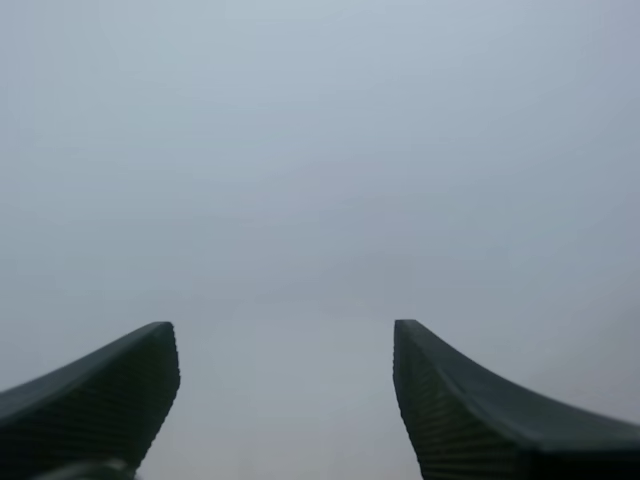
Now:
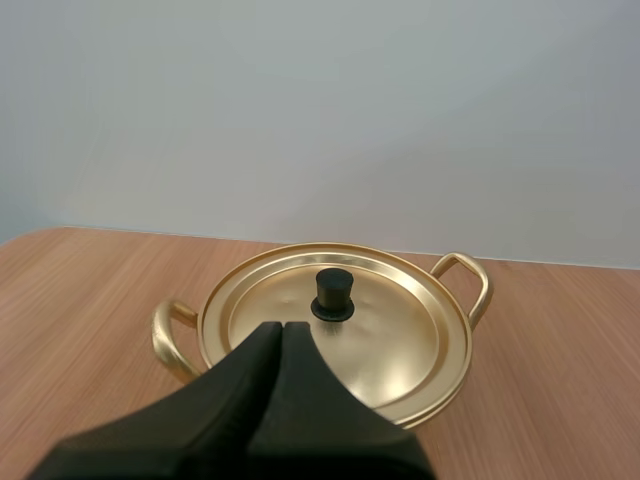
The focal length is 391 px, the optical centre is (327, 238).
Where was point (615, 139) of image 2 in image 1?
out of view
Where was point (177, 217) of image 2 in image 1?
out of view
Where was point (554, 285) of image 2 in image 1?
out of view
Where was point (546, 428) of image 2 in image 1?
out of view
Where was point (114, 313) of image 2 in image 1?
out of view
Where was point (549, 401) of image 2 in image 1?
out of view
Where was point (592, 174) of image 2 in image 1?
out of view
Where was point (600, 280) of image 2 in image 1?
out of view
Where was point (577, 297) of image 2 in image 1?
out of view
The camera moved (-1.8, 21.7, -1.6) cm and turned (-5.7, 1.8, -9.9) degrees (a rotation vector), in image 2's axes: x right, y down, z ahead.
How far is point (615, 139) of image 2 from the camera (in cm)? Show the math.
Match in image 1: out of view, so can't triangulate
Depth ~ 37.0 cm
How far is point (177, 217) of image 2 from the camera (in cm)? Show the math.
Match in image 1: out of view, so can't triangulate
Depth ~ 43.8 cm
